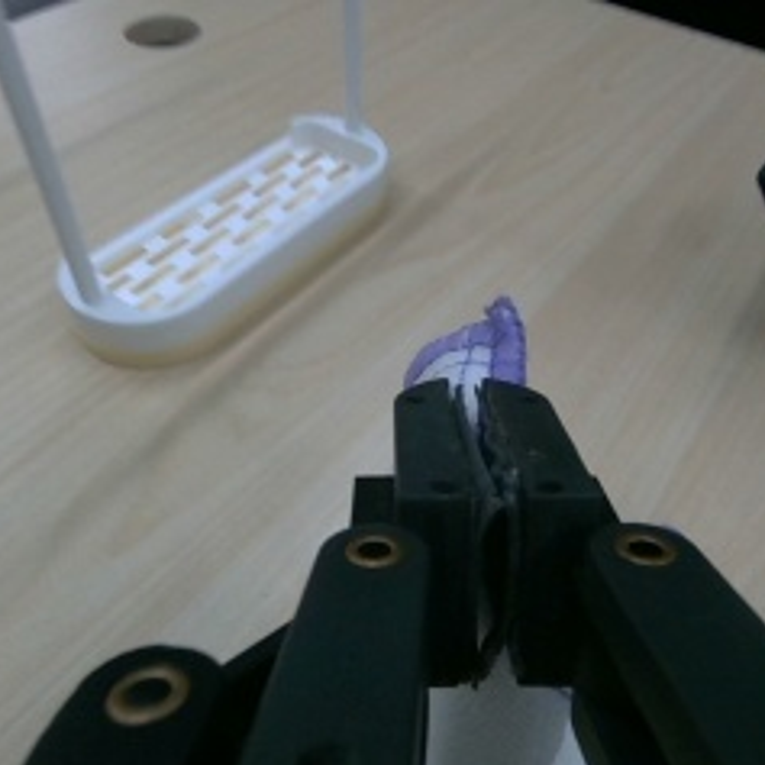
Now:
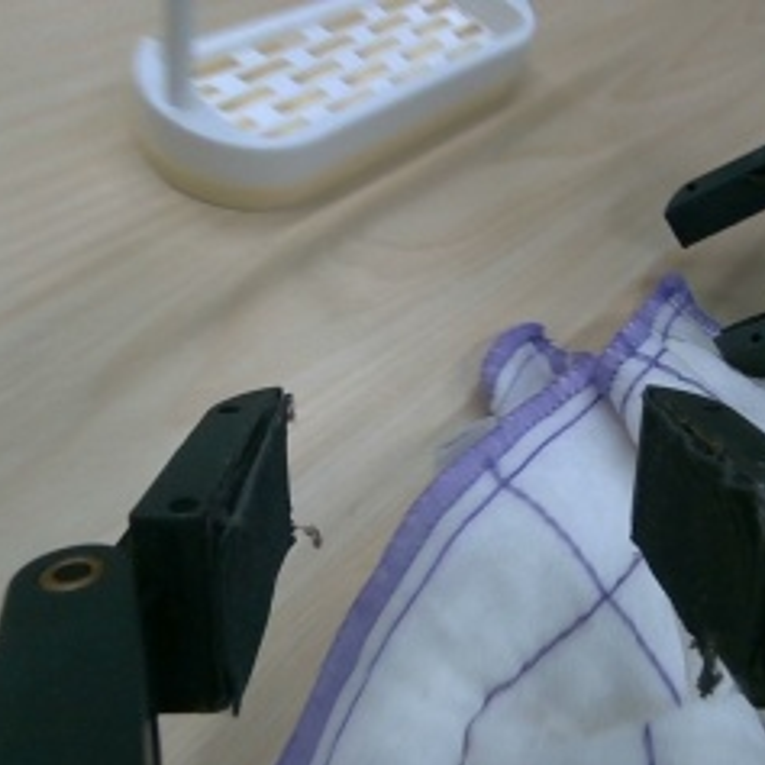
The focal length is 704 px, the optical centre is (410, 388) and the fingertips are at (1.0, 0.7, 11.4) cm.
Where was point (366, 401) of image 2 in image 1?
[270, 501]
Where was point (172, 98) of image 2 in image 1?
[84, 299]
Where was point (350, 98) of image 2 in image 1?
[239, 255]
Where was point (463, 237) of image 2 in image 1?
[349, 345]
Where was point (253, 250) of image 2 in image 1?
[173, 397]
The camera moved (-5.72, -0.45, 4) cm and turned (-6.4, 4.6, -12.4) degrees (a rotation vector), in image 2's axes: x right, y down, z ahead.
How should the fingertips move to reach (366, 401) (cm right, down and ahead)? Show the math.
Same point in image 1: (270, 501)
Lens distortion: small
Corrected for the turn = (270, 501) rotated by (6.4, -4.6, 12.4) degrees = (199, 384)
Shift in x = 199 - 366 = -167 px
Pixels from centre = 199 - 410 = -211 px
Depth = (focal length * move right - pixels from centre * move ahead) / shift = (704 * (-5.72) - (-211) * 4) / (-167) = (-4026.88 - (-844)) / (-167) = -3182.88 / (-167) = 19.1 cm
Right of the camera = (x - centre x) * depth / focal length = (366 - 410) * 19.1 / 704 = -1.2 cm
Down from the camera = (y - centre y) * depth / focal length = (401 - 388) * 19.1 / 704 = 0.4 cm
From the fingertips = (right, down, depth) - fingertips = (-1.2, 0.4, 19.1) - (1.0, 0.7, 11.4) = (-2.2, -0.3, 7.7) cm
Between the fingers? no
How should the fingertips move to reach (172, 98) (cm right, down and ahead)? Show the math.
Same point in image 1: (84, 299)
Lens distortion: small
Corrected for the turn = (84, 299) rotated by (6.4, -4.6, 12.4) degrees = (41, 133)
Shift in x = 41 - 172 = -131 px
Pixels from centre = 41 - 410 = -369 px
Depth = (focal length * move right - pixels from centre * move ahead) / shift = (704 * (-5.72) - (-369) * 4) / (-131) = (-4026.88 - (-1476)) / (-131) = -2550.88 / (-131) = 19.5 cm
Right of the camera = (x - centre x) * depth / focal length = (172 - 410) * 19.5 / 704 = -6.6 cm
Down from the camera = (y - centre y) * depth / focal length = (98 - 388) * 19.5 / 704 = -8.0 cm
From the fingertips = (right, down, depth) - fingertips = (-6.6, -8.0, 19.5) - (1.0, 0.7, 11.4) = (-7.6, -8.7, 8.1) cm
Between the fingers? no
